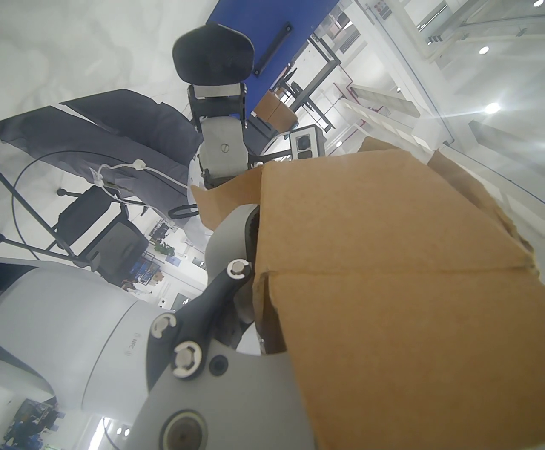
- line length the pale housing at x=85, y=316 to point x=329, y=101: 7.84 meters
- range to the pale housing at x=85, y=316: 0.34 meters
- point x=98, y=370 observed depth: 0.31 meters
